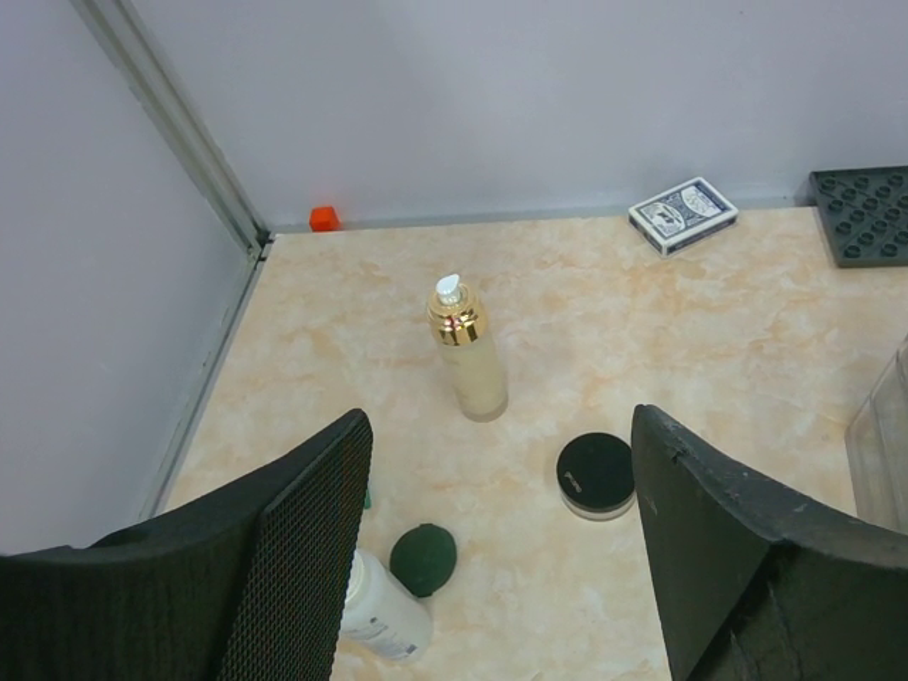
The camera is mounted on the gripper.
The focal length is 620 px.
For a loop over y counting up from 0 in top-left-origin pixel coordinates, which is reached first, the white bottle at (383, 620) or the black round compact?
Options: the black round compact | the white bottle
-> the black round compact
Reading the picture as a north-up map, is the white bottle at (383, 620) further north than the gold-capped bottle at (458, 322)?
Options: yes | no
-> no
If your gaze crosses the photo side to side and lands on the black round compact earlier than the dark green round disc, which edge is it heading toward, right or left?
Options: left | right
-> left
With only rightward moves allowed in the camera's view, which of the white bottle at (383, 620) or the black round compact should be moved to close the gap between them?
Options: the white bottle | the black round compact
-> the white bottle
